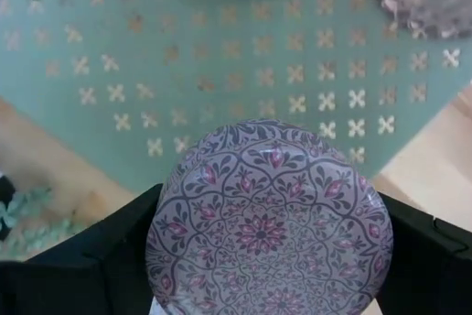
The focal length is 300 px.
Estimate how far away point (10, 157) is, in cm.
26.2
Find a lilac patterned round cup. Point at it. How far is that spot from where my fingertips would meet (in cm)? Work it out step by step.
Where the fingertips would meet: pixel (262, 199), depth ≈ 10.9 cm
Lilac patterned round cup: pixel (269, 241), depth ≈ 7.1 cm
Forward = object depth − fingertip depth = 7.1 − 10.9 = -3.8 cm
Right of the fingertips ≈ -0.2 cm
Down from the fingertips ≈ 0.4 cm
Straight-line distance = √(forward² + right² + down²) = √((-3.8)² + (-0.2)² + 0.4²) = 3.8 cm
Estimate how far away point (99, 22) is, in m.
0.104
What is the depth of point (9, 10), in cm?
10.4
